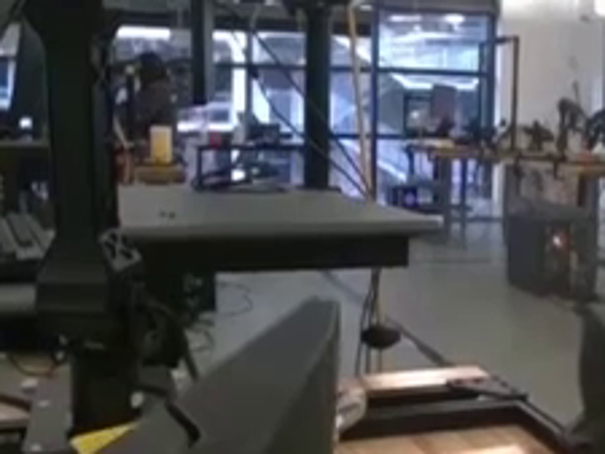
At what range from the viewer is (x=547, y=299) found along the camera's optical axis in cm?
463.9

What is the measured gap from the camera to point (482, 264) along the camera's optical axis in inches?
209.06

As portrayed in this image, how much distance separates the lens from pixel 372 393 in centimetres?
84.8

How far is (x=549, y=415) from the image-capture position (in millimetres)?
770

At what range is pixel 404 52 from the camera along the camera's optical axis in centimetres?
506.6

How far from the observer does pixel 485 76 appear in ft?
16.207

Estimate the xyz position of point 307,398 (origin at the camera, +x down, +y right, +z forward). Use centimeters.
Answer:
(1.7, 0.1, 8.5)

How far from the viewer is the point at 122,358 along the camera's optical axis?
72.8cm

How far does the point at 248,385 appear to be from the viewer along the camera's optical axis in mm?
81

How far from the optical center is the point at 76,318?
0.703m

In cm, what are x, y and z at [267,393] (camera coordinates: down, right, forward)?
(1.5, -0.3, 8.0)

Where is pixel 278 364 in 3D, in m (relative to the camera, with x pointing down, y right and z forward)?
(0.013, -0.002, 0.086)
